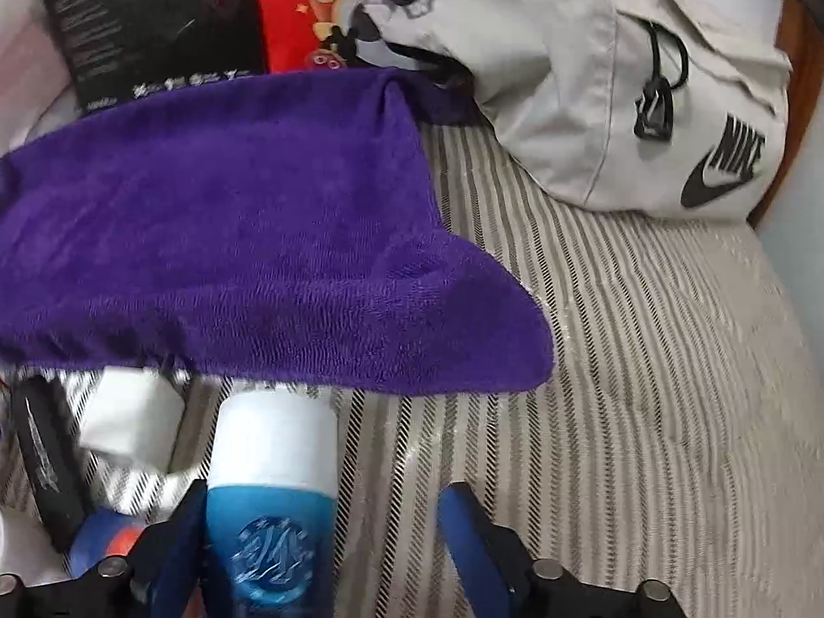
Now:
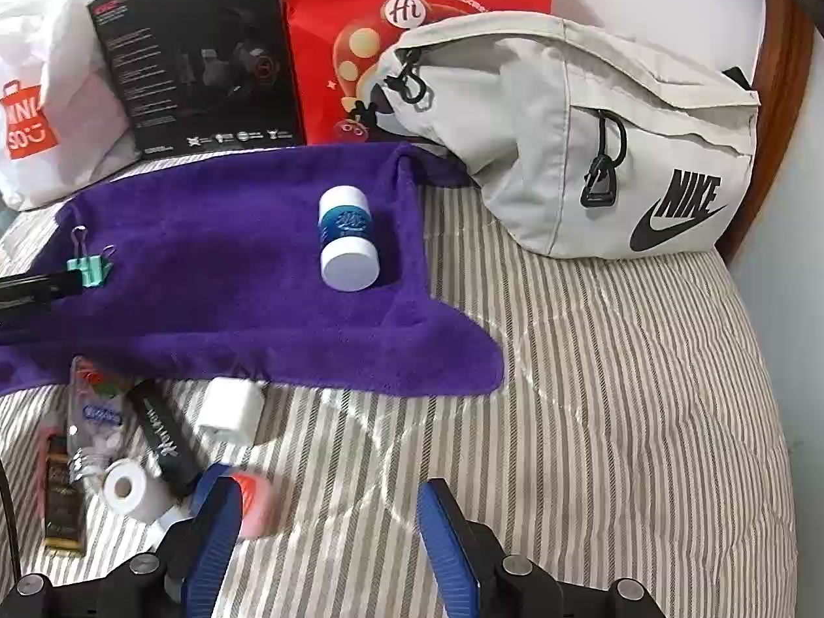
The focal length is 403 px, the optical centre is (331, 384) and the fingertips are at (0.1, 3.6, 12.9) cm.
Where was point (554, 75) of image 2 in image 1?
out of view
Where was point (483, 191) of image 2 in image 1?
[497, 125]
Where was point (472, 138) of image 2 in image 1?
[486, 49]
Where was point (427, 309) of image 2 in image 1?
[444, 250]
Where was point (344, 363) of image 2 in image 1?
[309, 340]
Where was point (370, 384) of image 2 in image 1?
[350, 375]
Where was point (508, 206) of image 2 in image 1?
[532, 140]
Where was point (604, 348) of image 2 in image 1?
[667, 325]
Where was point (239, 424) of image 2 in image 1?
[136, 446]
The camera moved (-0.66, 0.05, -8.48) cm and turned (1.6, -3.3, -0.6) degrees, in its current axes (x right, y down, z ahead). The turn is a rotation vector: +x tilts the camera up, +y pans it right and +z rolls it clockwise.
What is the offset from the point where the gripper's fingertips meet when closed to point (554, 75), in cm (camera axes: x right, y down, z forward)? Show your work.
In image 1: out of view, so can't triangulate
Depth ~ 15.5 cm
Right of the camera ~ 13.0 cm
Down from the camera ~ -18.0 cm
Offset = (right, down, depth) - fingertips = (13.0, -18.0, 15.5) - (0.1, 3.6, 12.9) = (12.9, -21.6, 2.6) cm
Would the fingertips close on that exact spot? no
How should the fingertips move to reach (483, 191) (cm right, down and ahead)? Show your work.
In image 1: (497, 125)
Lens distortion: too large to triangulate
Depth ~ 27.4 cm
Right of the camera ~ 12.0 cm
Down from the camera ~ -15.1 cm
Offset = (right, down, depth) - fingertips = (12.0, -15.1, 27.4) - (0.1, 3.6, 12.9) = (11.9, -18.7, 14.5) cm
Would the fingertips close on that exact spot? no
